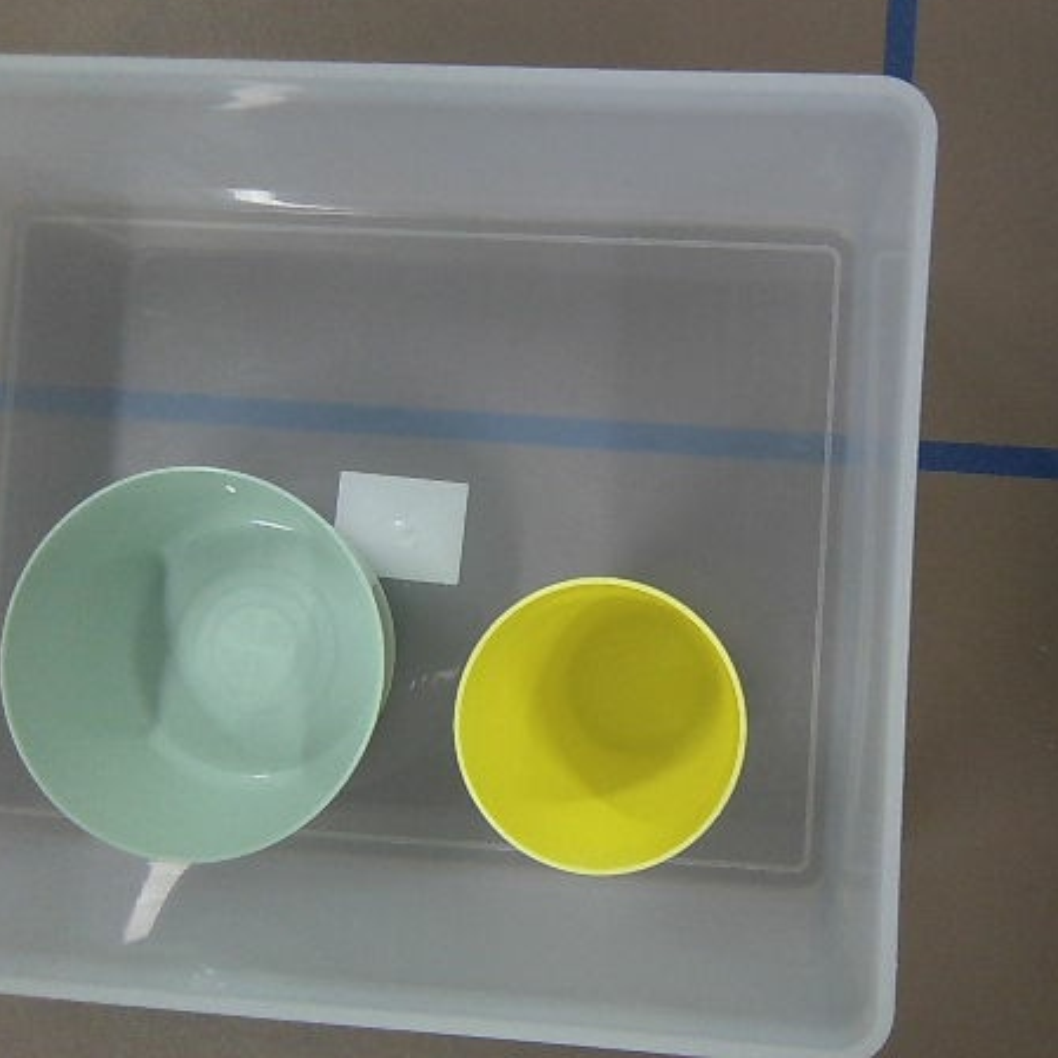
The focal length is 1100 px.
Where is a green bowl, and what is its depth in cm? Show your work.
Pixel: (184, 660)
Edges: (33, 552), (347, 777)
Apparent size = sqrt((347 - 33)^2 + (777 - 552)^2) = 386 px
Real size: about 12.1 cm
Depth = focal length * real size / apparent size = 1100 * 12.1 / 386 = 34.5 cm
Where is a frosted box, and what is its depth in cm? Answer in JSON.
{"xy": [908, 397], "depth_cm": 26.5}
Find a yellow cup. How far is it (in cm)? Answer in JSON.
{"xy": [599, 729], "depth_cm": 35.8}
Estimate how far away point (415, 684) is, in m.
0.37
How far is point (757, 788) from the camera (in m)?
0.36
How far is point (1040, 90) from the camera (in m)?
0.36
